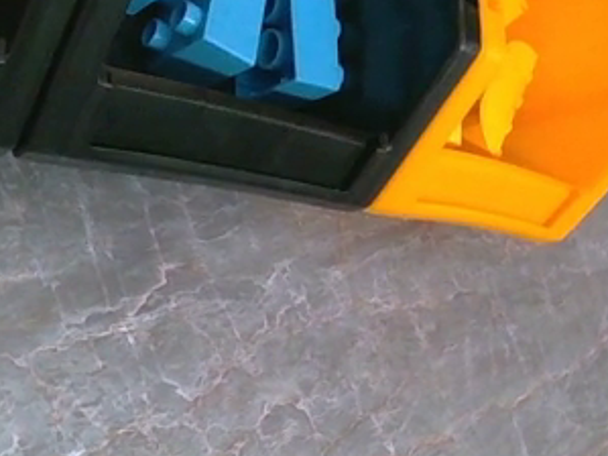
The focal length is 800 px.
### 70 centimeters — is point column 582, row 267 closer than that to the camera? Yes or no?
yes

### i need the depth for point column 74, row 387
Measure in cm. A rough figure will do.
22 centimeters

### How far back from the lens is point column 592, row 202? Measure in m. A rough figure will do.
0.33 meters

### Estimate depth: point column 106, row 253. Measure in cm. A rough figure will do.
23 centimeters

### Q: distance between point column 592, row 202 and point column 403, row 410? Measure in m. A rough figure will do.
0.12 meters

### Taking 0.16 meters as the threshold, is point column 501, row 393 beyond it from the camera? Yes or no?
yes

